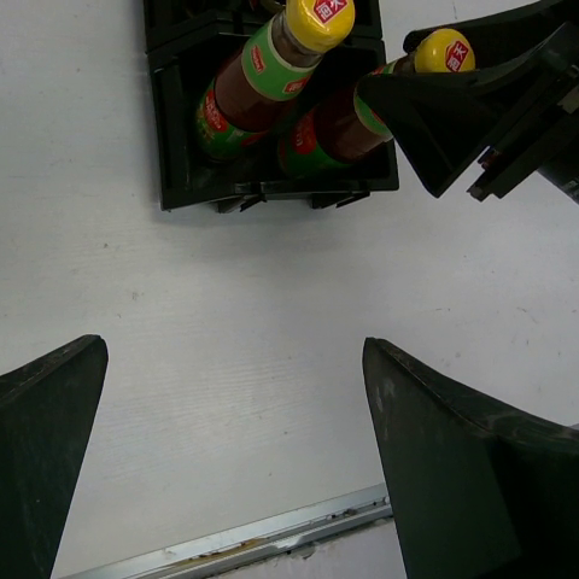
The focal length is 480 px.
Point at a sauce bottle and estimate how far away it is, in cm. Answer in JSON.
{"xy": [253, 89], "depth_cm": 27.9}
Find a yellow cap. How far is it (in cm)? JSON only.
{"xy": [321, 23], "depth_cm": 22.1}
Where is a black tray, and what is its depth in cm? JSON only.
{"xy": [183, 65], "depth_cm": 35.6}
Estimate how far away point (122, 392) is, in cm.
36.9
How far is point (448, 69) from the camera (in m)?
0.246
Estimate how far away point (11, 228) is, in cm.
34.5
